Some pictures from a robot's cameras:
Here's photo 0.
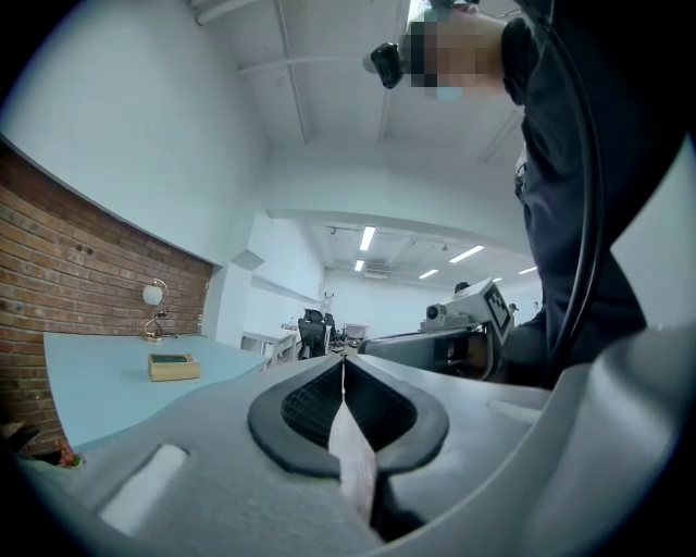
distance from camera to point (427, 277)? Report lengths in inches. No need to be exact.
Looks like 188 in.
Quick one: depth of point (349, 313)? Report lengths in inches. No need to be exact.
Depth: 187 in.
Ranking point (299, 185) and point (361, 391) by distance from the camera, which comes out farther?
It would be point (299, 185).
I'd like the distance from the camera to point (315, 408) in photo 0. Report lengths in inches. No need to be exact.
Roughly 3 in from the viewpoint.
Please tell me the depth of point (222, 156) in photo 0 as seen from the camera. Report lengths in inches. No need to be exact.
Roughly 40 in.
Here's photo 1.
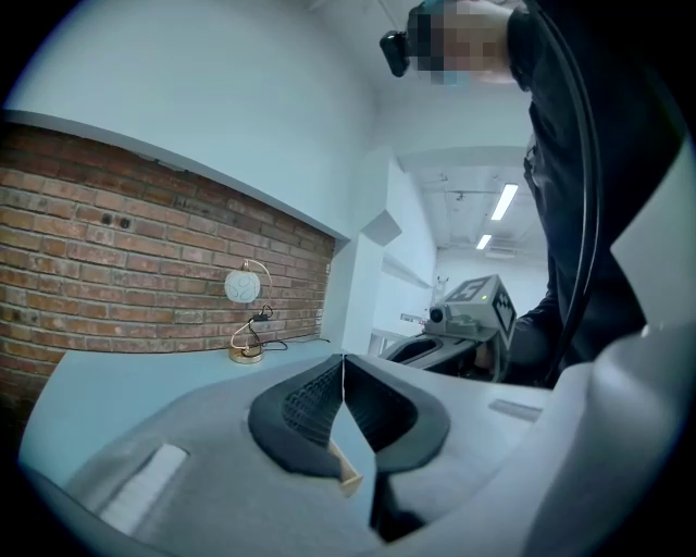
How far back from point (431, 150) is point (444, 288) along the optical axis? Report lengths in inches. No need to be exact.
131 in, approximately.
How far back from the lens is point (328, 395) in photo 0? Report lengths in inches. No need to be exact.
Point (328, 395) in photo 0 sits about 4 in away.
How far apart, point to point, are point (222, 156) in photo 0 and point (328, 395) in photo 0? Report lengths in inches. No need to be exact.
Just about 71 in.
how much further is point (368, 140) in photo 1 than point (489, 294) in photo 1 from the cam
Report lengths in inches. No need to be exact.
37 in farther.
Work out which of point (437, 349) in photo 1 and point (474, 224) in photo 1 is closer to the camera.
Pretty sure it's point (437, 349) in photo 1.
